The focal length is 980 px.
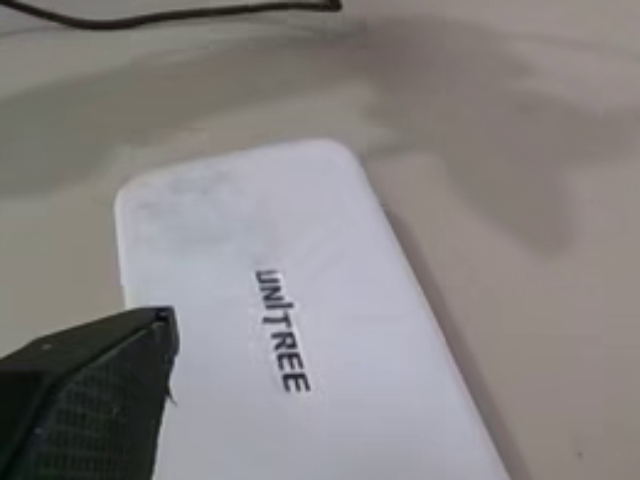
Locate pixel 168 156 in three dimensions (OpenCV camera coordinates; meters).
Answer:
(-0.061, -0.034, 0.414)

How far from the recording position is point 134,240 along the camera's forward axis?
1.095 ft

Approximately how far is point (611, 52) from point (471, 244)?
166 millimetres

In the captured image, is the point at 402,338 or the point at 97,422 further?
the point at 402,338

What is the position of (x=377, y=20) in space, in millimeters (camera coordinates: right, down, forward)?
(30, -111, 499)

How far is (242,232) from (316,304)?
4.4 centimetres

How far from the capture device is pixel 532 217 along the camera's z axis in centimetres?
36.5

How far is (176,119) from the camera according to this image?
0.44 m

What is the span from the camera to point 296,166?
355 mm

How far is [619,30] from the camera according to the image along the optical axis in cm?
48.2

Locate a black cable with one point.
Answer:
[139,20]

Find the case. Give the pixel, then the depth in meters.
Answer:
[308,446], 0.257 meters

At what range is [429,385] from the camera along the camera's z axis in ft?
0.89

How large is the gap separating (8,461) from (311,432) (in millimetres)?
196

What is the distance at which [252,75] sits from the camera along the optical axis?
0.46m

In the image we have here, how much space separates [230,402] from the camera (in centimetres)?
27.4

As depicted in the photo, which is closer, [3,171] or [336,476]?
[336,476]

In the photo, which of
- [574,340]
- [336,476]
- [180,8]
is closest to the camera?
[336,476]

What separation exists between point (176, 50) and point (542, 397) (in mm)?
271
